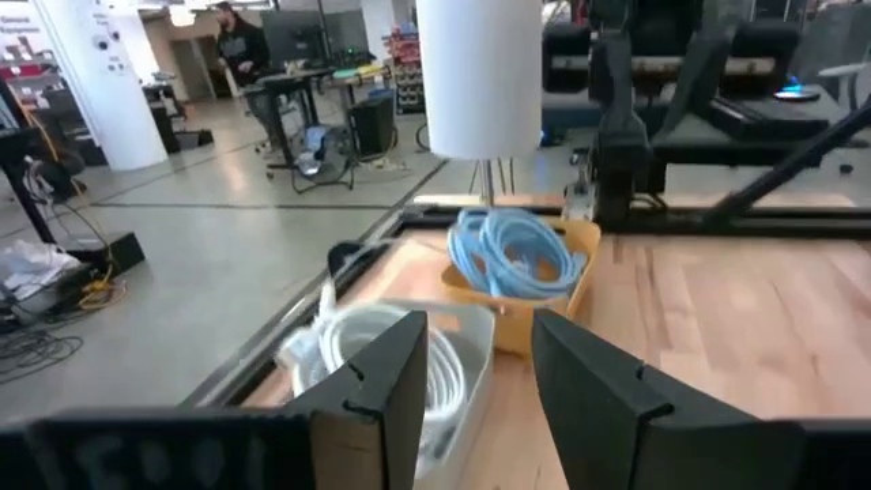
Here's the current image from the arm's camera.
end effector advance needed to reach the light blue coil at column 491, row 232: 0.399m
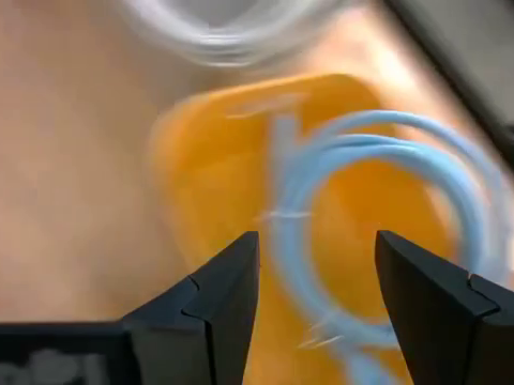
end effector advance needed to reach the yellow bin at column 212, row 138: 0.115m
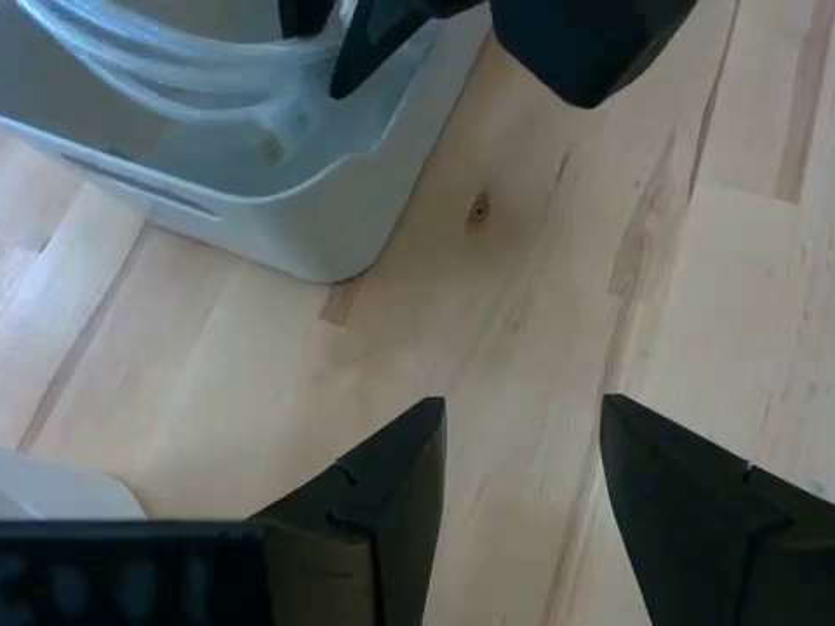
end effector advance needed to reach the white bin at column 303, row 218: 0.080m
